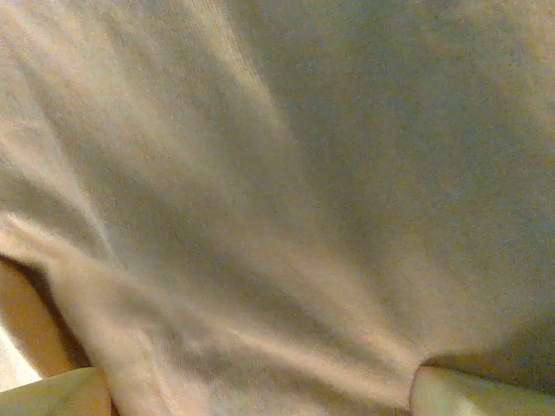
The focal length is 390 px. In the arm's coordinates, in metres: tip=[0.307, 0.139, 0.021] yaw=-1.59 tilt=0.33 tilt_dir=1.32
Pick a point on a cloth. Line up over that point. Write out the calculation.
Cloth: pixel (277, 206)
Spot straight below the gripper: (272, 361)
Offset right in the picture: about 0.001 m
Offset up in the picture: about 0.043 m
Picture right, in the arm's axes = (cos(yaw), sin(yaw)) = (cos(-1.59), sin(-1.59)) = (-0.019, -1.000)
Picture up, in the arm's axes = (-sin(yaw), cos(yaw)) = (1.000, -0.019)
Move = offset right * picture right + offset up * picture up = 0.001 * (-0.019, -1.000) + 0.043 * (1.000, -0.019) = (0.043, -0.002) m
Goal = tip + move = (0.307, 0.139) + (0.043, -0.002) = (0.350, 0.137) m
Distance to move = sqrt(0.043^2 + (-0.002)^2) = 0.043 m
Already lined up (within 0.02 m)? 0.043 >= 0.02, so no
